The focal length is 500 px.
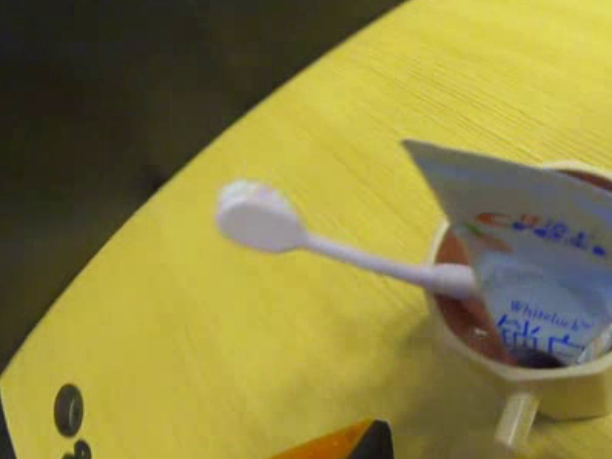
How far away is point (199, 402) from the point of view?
0.956ft

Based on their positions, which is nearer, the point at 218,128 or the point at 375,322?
the point at 375,322

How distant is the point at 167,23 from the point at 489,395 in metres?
0.36

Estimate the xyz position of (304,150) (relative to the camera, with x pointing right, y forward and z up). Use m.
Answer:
(-0.003, 0.379, 0.068)

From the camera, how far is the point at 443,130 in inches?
12.58

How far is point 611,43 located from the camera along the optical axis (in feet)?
0.95

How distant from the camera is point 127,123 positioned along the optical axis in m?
0.39

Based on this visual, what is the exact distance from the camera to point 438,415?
8.43 inches

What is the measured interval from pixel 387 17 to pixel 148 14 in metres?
0.24

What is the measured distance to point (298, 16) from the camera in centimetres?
40.1

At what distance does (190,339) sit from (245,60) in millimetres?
255

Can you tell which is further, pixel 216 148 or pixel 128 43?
pixel 216 148

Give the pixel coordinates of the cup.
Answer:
(603,387)

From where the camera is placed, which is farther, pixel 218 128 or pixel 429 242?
pixel 218 128

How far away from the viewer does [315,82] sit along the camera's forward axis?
0.43 metres

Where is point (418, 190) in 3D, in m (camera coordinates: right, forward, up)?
(0.070, 0.300, 0.028)

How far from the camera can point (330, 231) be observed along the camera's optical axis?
315 mm

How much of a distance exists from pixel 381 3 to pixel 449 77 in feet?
0.49
